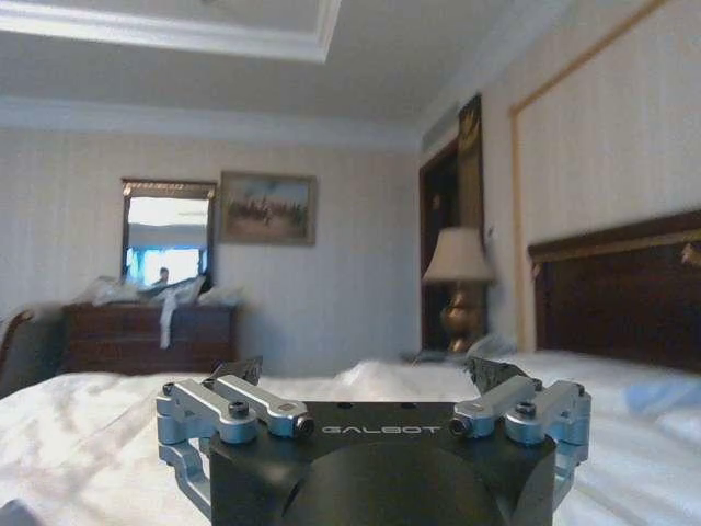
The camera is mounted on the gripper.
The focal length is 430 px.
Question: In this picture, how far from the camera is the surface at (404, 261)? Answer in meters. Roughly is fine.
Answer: 3.9

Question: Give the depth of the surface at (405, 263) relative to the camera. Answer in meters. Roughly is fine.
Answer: 3.9

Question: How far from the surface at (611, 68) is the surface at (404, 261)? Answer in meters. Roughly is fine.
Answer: 2.4

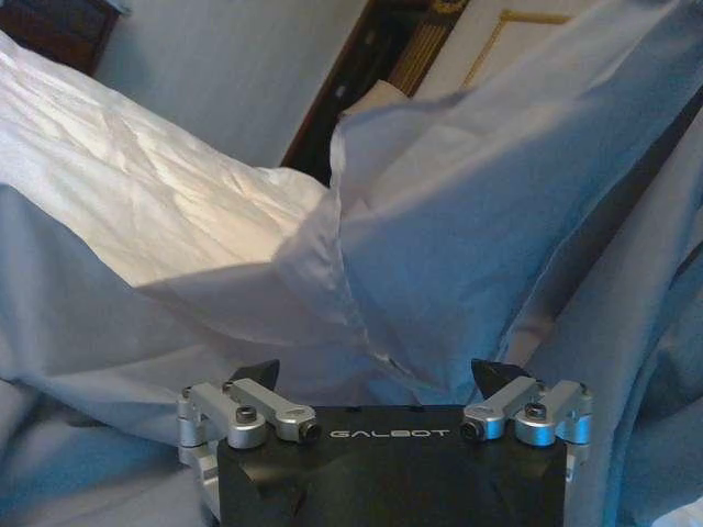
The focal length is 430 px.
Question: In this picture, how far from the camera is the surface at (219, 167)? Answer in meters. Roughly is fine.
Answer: 1.2

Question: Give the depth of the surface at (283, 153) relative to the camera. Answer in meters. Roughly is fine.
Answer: 3.9

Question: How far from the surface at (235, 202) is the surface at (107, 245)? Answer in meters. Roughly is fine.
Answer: 0.5

